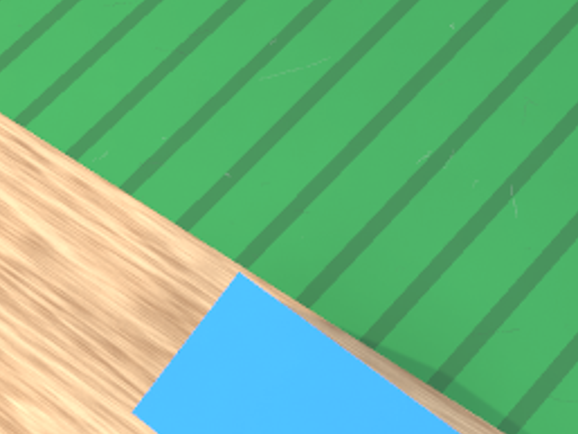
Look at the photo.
Q1. Which of point [275, 331] and point [14, 324] is at the greater distance from the camera?
A1. Point [14, 324]

Q2. Find which of point [403, 421] and point [313, 95] lies farther from the camera.
A2. Point [313, 95]

Q3. What's the distance to point [322, 219] from the camera position in millimeters?
A3. 264mm

Q4. Estimate the real-world distance between point [14, 324] and point [403, 421]. Use millimeters.
A4. 124mm

Q5. How far away does point [145, 50] sit from the point where this was shot in millimeters?
A5. 290mm

Q6. Please determine how far apart point [275, 331] and point [313, 95] are. Use millimeters.
A6. 84mm

Q7. Estimate the true distance between point [145, 50] and point [322, 219]. Use millimeters.
A7. 86mm

